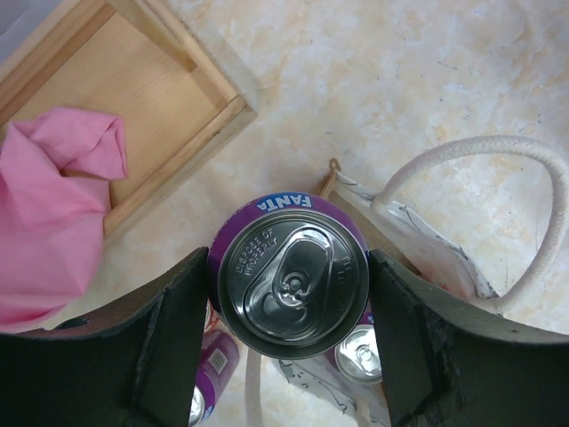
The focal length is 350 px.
Q: Does the purple can seen at [287, 260] measure wider than 100 millimetres across?
A: No
Q: Given the white handle seen at [518, 146] and the purple can seen at [287, 260], return the one closer to the camera.
A: purple can
